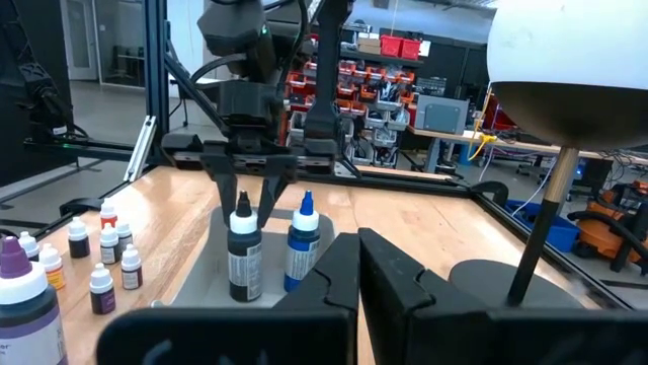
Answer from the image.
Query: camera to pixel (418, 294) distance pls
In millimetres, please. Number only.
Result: 64
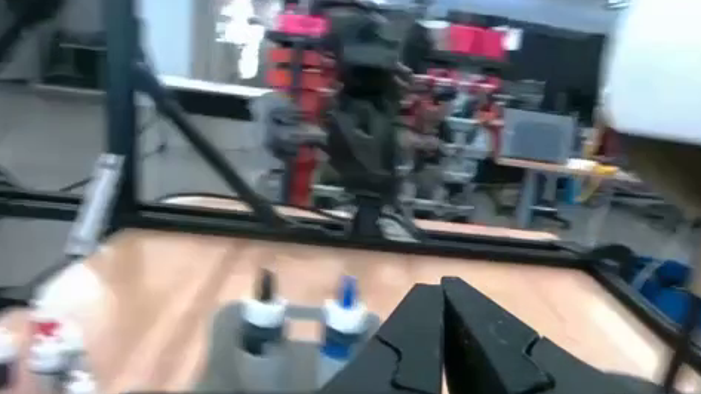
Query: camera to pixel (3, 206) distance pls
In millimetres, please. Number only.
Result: 732
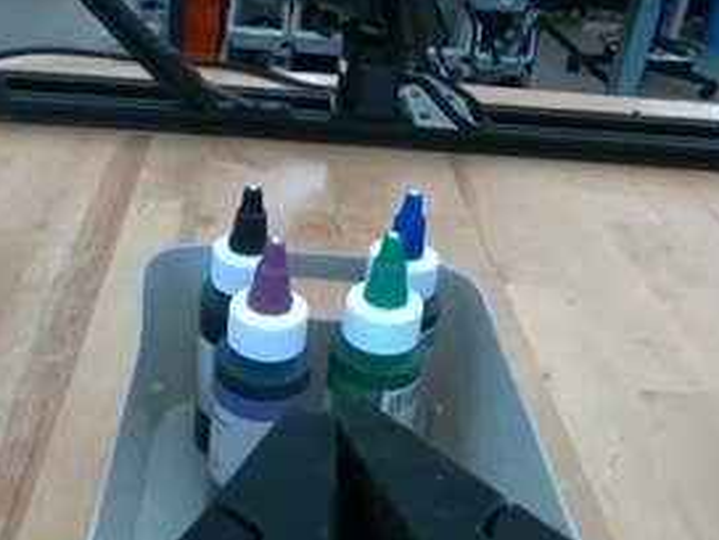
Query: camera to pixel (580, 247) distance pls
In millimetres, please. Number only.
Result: 584
